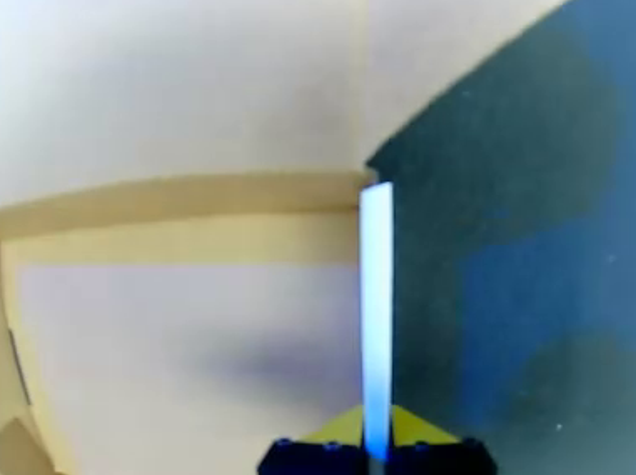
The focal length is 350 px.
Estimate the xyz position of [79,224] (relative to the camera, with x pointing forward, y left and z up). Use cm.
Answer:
(12.0, 9.9, 0.8)

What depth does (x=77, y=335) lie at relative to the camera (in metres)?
0.124

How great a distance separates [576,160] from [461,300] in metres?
0.064

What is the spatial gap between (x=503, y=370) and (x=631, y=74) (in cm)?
13.0

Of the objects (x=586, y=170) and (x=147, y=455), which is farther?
(x=147, y=455)

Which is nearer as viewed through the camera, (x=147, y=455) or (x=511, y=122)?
(x=511, y=122)

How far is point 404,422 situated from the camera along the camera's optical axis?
0.267 ft

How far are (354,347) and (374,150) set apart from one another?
0.061 m

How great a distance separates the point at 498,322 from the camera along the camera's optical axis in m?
0.098

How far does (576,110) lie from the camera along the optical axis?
0.299 ft

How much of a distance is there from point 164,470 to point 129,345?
0.060 m

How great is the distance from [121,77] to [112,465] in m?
0.176

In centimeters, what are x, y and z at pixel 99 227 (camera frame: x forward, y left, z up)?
(11.9, 8.7, 0.6)

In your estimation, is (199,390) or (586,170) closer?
(586,170)

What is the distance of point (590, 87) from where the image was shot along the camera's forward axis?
8.9cm

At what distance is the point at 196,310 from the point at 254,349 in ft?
0.079

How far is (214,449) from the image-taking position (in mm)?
115

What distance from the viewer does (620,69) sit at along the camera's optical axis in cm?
8.6

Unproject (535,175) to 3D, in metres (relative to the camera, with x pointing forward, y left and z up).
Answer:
(0.095, -0.068, 0.022)

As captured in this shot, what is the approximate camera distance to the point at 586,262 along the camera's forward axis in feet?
0.303

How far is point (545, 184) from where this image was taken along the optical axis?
94 mm
